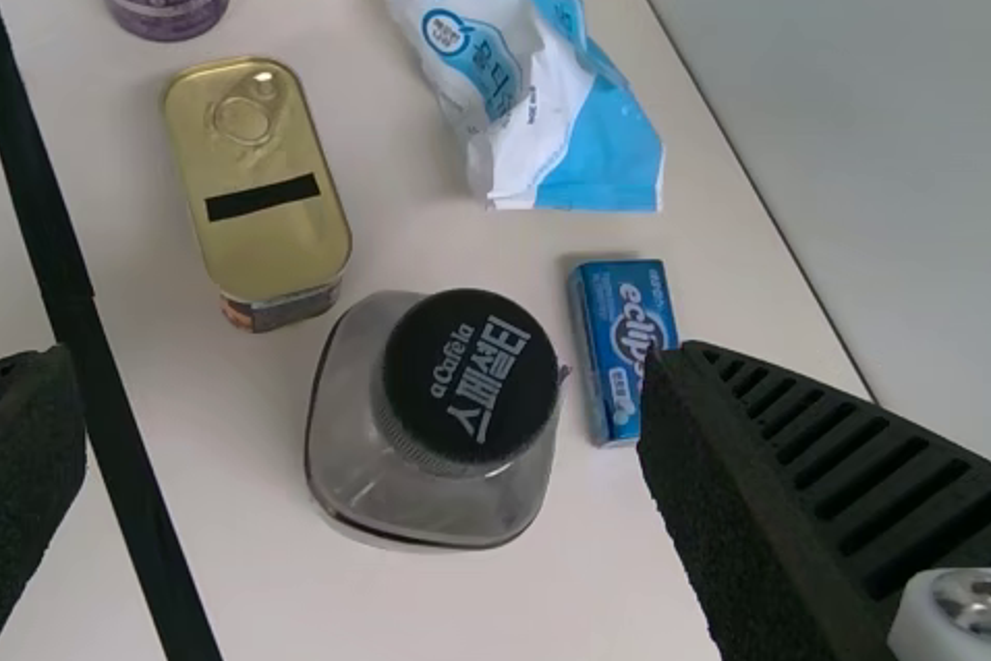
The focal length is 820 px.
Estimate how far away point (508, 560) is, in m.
0.324
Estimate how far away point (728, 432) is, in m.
0.091
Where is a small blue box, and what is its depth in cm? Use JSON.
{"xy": [623, 318], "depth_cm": 34.3}
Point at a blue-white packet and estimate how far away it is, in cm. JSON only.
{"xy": [546, 115], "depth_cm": 31.5}
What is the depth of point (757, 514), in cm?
7.8
